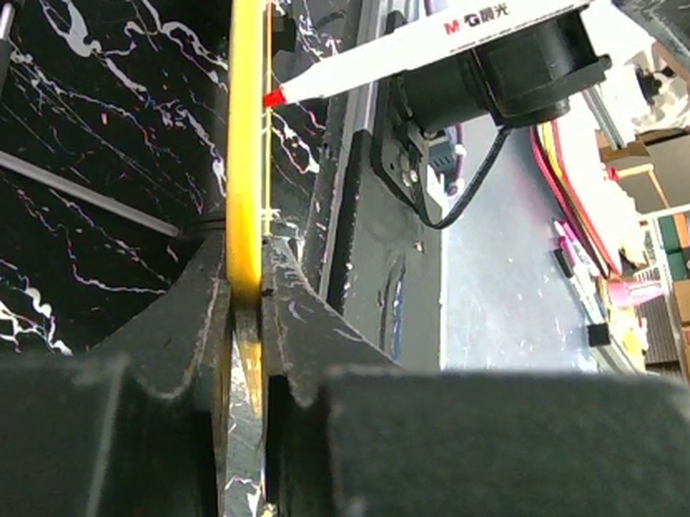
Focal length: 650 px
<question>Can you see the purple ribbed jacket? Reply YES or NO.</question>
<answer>NO</answer>
